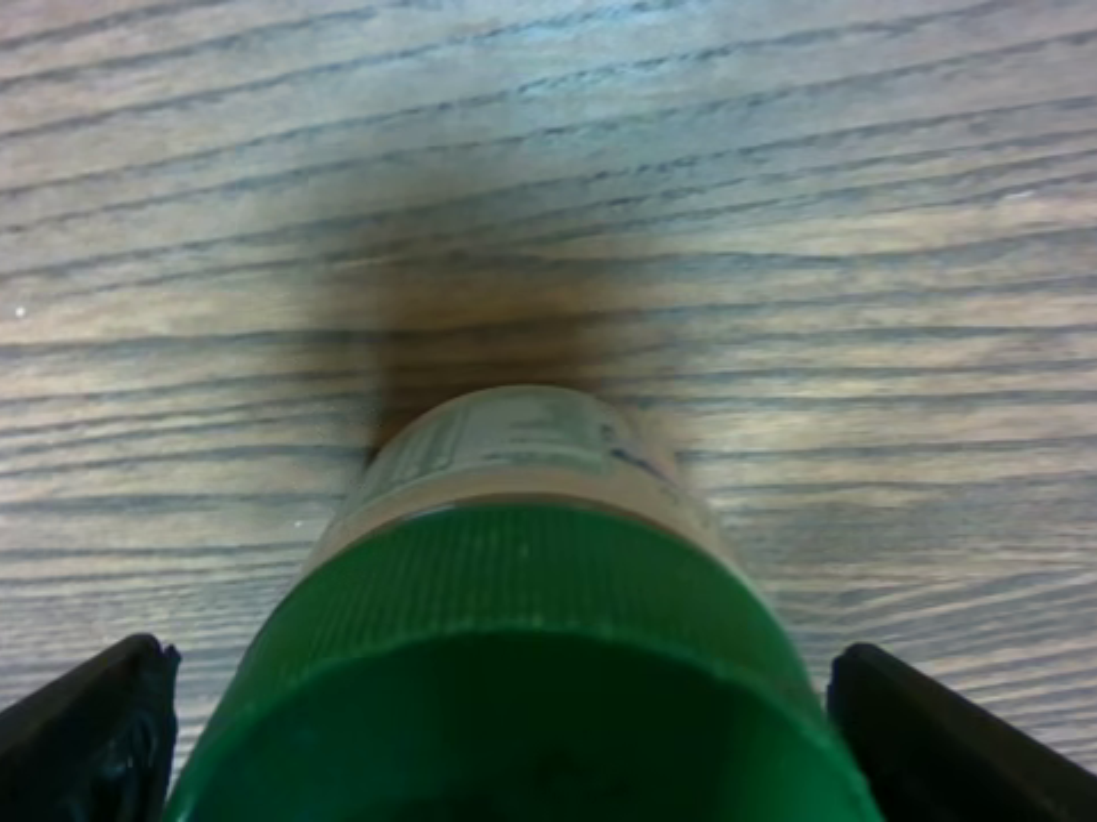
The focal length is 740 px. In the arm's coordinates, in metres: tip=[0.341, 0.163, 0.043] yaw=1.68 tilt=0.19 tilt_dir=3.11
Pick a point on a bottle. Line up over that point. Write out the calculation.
Bottle: at (529, 617)
Where the gripper would land: (515, 527)
Error right in the image ≈ 0.000 m
Error up in the image ≈ 0.027 m, after correcting for the viewing angle (in raw pixels, the point is below the landing spot)
Image right, in the arm's axes = (cos(yaw), sin(yaw)) = (cos(1.68), sin(1.68)) = (-0.109, 0.994)
Image up, in the arm's axes = (-sin(yaw), cos(yaw)) = (-0.994, -0.109)
Move = error right × image right + error up × image up = 0.000 × (-0.109, 0.994) + 0.027 × (-0.994, -0.109) = (-0.027, -0.003) m
Target = tip + move = (0.341, 0.163) + (-0.027, -0.003) = (0.314, 0.160) m
Distance to move = √((-0.027)² + (-0.003)²) = 0.027 m
Lined up already (within 0.02 m)? 0.027 ≥ 0.02, so no
